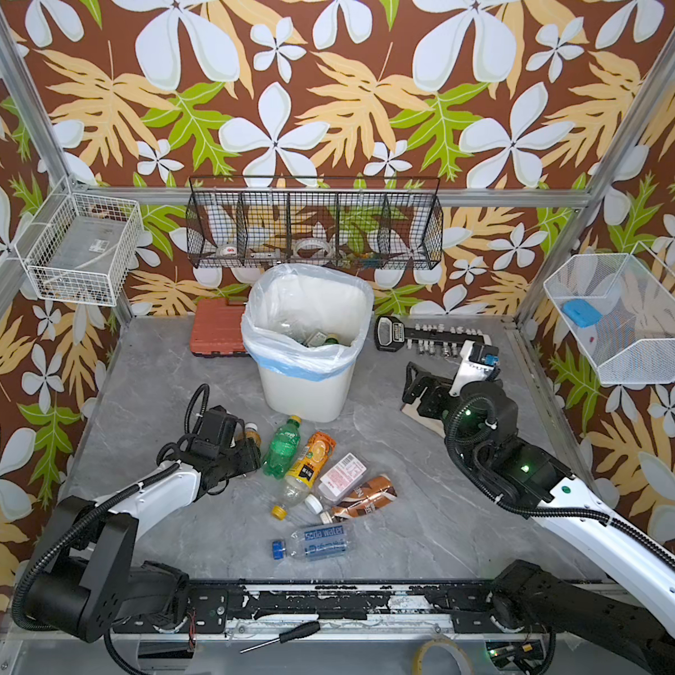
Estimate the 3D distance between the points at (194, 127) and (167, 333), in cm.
56.1
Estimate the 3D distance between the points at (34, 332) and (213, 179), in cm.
50.0
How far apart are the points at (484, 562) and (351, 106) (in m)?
0.935
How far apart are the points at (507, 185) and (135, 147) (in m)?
0.825
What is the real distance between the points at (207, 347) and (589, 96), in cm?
99.0
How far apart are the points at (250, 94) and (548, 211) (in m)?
0.735
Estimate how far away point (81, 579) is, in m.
0.428
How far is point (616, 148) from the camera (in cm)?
85.5
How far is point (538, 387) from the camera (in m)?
1.103
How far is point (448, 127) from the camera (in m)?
0.839
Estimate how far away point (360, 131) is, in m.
0.846
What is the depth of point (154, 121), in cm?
83.2
